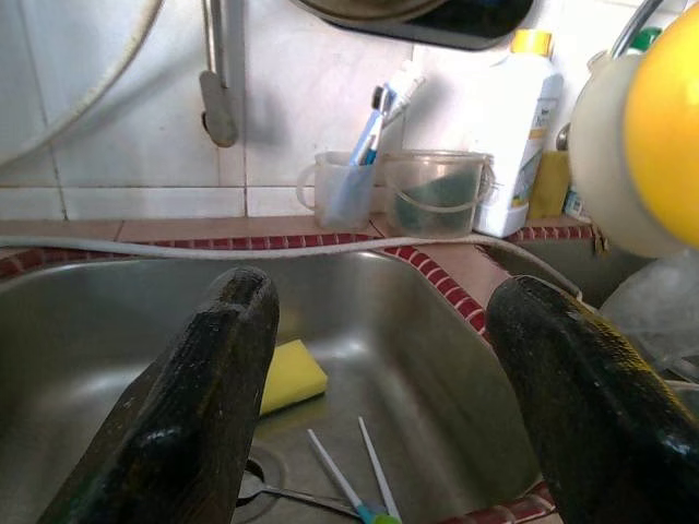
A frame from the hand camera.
How far would I have to move to get from the toothbrush seen at (378, 122) to the surface at (74, 284) in a straight line?
1: 907 millimetres 2: 332 millimetres 3: 201 millimetres 4: 549 millimetres
Answer:
2
Distance of the toothbrush seen at (378, 122) from camera < 280 millimetres?
1: No 2: Yes
Answer:
1
Depth check: which is nearer the camera, the surface at (666, 306) or the surface at (46, 161)?
1: the surface at (46, 161) 2: the surface at (666, 306)
Answer:
1
how far apart the surface at (133, 273) and the surface at (548, 111)
1: 232 millimetres 2: 333 millimetres 3: 477 millimetres 4: 684 millimetres
Answer:
3
